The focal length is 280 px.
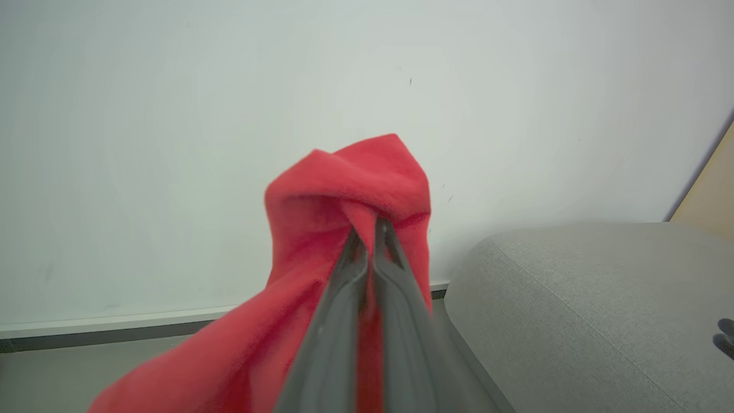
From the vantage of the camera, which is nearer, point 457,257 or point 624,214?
point 457,257

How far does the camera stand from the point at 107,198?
0.448 metres

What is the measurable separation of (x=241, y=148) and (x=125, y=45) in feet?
0.668

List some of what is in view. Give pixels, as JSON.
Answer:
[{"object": "garment", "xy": [344, 183]}]

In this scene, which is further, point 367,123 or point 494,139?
point 494,139

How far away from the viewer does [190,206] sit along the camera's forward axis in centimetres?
49.9

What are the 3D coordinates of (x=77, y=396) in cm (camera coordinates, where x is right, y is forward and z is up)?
(-51.5, 45.2, -31.3)

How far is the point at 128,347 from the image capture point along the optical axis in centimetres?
55.0

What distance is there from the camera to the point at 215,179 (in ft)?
1.612

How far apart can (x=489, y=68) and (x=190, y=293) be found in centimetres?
78.0

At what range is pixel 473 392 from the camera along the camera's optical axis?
22.97 inches

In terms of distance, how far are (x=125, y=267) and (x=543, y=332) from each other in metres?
0.768

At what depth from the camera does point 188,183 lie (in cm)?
48.0

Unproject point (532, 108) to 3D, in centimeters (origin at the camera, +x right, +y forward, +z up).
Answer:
(38.1, 63.7, 25.9)

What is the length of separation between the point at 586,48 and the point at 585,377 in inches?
26.65

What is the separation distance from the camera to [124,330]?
55.9 centimetres

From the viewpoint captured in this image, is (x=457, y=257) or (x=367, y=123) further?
(x=457, y=257)

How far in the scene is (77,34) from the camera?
0.340 metres
